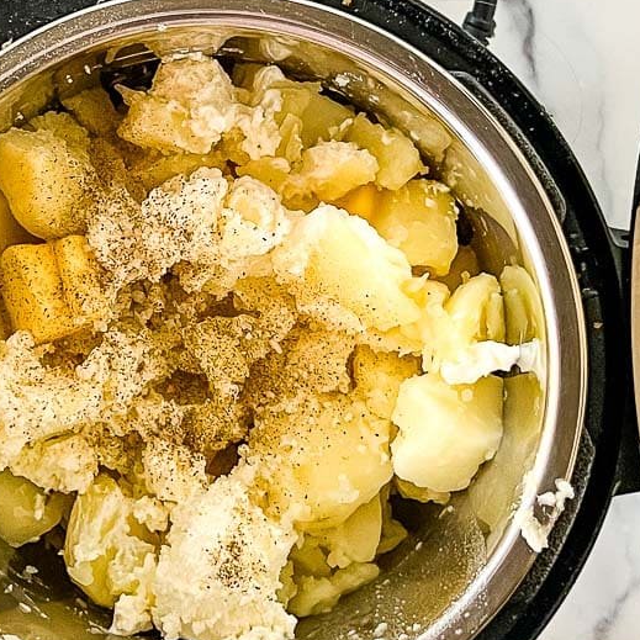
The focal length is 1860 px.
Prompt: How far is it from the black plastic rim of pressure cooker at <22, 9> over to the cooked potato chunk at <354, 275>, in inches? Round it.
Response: 6

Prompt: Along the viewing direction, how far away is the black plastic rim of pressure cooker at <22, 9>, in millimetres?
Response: 605

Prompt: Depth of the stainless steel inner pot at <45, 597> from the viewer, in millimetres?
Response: 650

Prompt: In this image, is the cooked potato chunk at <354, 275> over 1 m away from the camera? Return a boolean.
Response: false

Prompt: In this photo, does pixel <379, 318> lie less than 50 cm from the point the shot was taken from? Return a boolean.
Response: false

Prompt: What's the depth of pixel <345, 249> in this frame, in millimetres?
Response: 623

